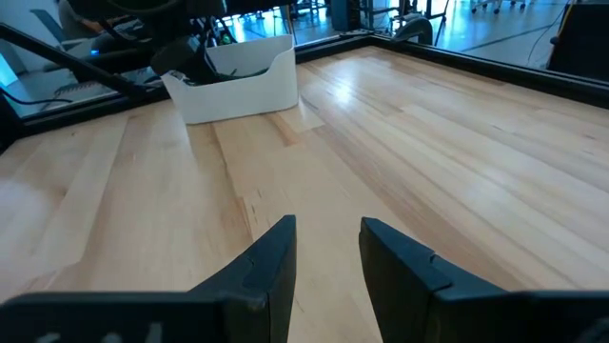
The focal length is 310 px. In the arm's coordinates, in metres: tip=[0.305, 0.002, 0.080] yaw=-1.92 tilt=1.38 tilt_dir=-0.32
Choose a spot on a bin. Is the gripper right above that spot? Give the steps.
Bin: at (240, 84)
Where the gripper would land: below the image
Error right in the image ≈ -0.103 m
Error up in the image ≈ 0.344 m
Image right, in the arm's axes = (cos(yaw), sin(yaw)) = (cos(-1.92), sin(-1.92)) = (-0.342, -0.940)
Image up, in the arm's axes = (-sin(yaw), cos(yaw)) = (0.940, -0.342)
Move = error right × image right + error up × image up = -0.103 × (-0.342, -0.940) + 0.344 × (0.940, -0.342) = (0.359, -0.021) m
Target = tip + move = (0.305, 0.002) + (0.359, -0.021) = (0.664, -0.019) m
Length of the move = √(0.359² + (-0.021)²) = 0.360 m
Lined up (within 0.02 m)? 0.360 ≥ 0.02, so no
